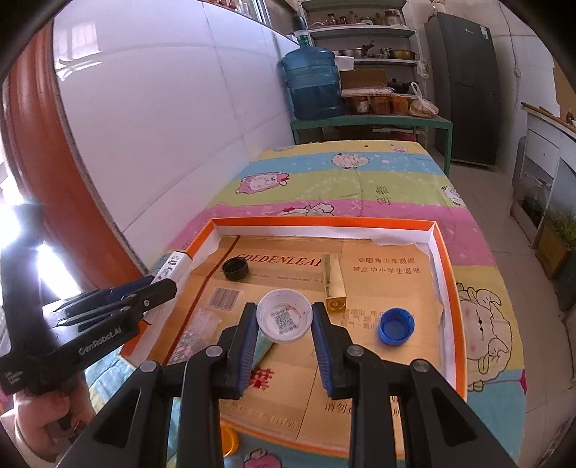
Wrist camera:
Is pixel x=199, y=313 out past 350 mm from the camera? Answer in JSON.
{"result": false}
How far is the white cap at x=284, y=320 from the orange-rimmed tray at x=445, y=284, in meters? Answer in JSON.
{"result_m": 0.158}
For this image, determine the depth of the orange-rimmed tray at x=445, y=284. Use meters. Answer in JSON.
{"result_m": 0.165}
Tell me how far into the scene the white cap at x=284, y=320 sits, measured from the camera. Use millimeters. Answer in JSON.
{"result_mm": 115}
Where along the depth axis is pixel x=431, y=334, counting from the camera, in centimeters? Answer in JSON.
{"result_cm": 15.0}
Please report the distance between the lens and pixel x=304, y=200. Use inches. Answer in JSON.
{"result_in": 14.0}
